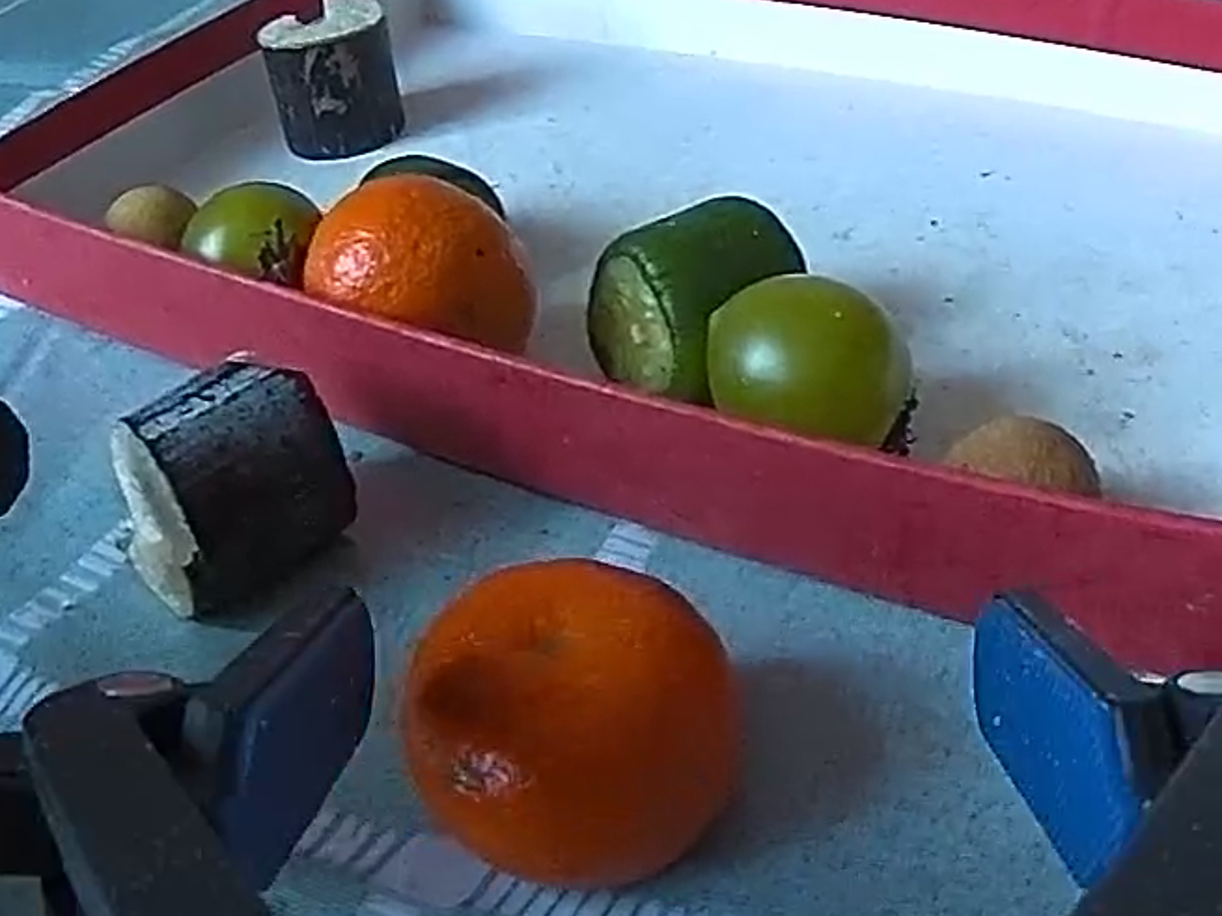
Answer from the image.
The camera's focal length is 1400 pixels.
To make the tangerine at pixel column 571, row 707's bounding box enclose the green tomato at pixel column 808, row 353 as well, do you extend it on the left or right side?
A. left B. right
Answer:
B
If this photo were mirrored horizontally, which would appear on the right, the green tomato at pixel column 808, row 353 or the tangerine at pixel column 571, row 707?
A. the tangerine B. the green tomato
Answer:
A
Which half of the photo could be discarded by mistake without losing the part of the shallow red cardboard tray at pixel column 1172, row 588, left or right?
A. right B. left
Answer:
B
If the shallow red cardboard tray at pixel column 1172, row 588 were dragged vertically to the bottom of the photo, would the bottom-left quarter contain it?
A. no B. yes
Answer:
A
